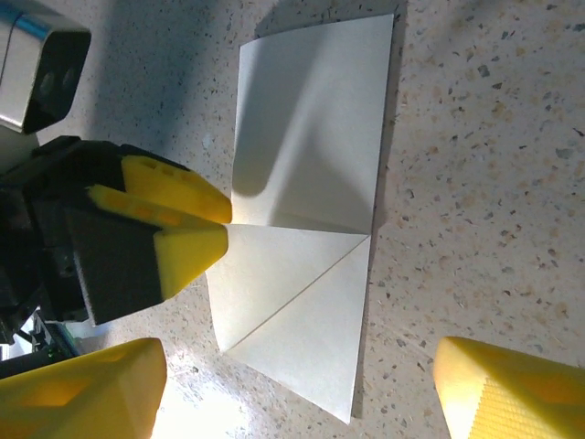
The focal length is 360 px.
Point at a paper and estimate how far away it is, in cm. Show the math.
Position in the image: (287, 285)
Edges: (275, 378), (315, 27)
Size in the image = √((315 − 275)² + (378 − 27)²) = 353 px
Physical size ≈ 19.2 cm
Depth = focal length × physical size ÷ size in the image = 360 × 19.2 ÷ 353 = 19.6 cm
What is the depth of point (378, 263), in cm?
16.1
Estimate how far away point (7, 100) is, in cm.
13.1
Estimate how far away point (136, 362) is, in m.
0.079
